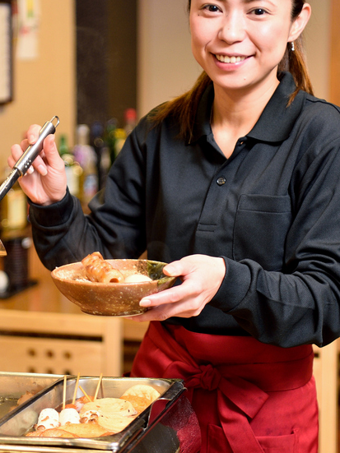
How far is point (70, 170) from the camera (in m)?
3.008
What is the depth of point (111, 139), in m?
3.444
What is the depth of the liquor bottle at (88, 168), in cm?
312.1
